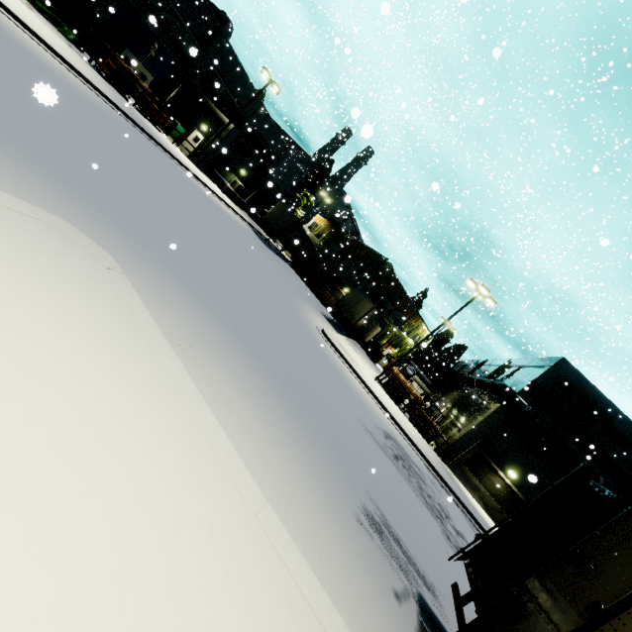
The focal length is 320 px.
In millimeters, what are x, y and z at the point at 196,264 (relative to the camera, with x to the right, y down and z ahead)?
(-3721, -1587, 9865)

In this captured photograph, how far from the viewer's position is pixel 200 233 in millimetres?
13271

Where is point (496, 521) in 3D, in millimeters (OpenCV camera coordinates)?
(12330, 14035, 21645)

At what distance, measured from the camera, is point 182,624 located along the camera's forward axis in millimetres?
2433

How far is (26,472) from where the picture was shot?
2315 millimetres

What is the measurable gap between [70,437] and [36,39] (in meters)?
20.0

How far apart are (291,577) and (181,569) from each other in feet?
5.01

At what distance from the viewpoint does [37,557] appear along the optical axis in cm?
205

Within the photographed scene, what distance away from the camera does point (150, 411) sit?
12.0 feet

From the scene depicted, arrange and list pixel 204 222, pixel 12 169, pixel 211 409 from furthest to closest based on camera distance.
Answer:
pixel 204 222
pixel 12 169
pixel 211 409

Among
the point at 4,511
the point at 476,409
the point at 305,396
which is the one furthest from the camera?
the point at 476,409

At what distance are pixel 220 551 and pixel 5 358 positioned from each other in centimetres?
267

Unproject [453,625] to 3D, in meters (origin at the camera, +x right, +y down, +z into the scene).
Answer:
(2.87, 6.48, 6.64)

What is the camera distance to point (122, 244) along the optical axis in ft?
22.3

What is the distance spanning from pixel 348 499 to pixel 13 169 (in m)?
8.87

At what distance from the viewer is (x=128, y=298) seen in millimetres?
4932

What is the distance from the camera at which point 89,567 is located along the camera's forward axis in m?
2.22

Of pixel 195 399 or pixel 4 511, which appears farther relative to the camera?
pixel 195 399

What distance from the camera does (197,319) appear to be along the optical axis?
714 cm

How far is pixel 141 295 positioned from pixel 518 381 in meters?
27.6

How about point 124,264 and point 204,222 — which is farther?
point 204,222

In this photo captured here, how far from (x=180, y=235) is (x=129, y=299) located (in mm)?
6556

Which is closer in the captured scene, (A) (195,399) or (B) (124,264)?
(A) (195,399)
